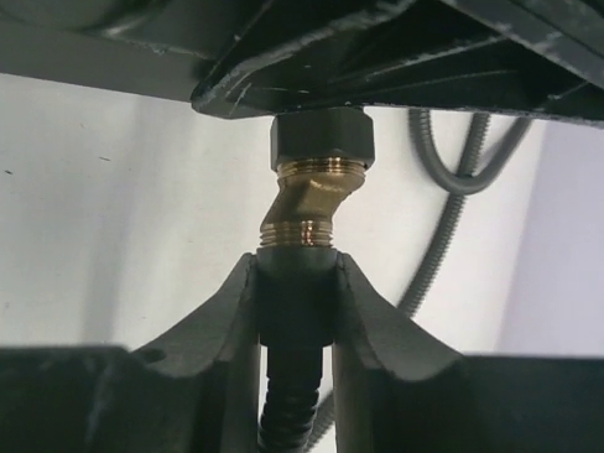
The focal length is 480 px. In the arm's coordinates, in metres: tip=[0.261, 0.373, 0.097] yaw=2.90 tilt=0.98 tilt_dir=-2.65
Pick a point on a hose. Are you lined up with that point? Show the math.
Hose: pixel (284, 438)
Going straight down, the gripper lands at: (139, 204)
Offset right in the picture ≈ -0.026 m (measured in the arm's xy plane; from this camera angle, the point appears right of the landing spot)
Offset up in the picture ≈ -0.037 m
Picture right, in the arm's axes = (cos(yaw), sin(yaw)) = (cos(2.90), sin(2.90)) = (-0.971, 0.239)
Picture up, in the arm's axes = (-sin(yaw), cos(yaw)) = (-0.239, -0.971)
Move = offset right * picture right + offset up * picture up = -0.026 * (-0.971, 0.239) + (-0.037) * (-0.239, -0.971) = (0.034, 0.030) m
Target = tip + move = (0.261, 0.373) + (0.034, 0.030) = (0.295, 0.403) m
Length of the move = sqrt(0.034^2 + 0.030^2) = 0.045 m
Lined up (within 0.02 m)? 0.045 >= 0.02, so no
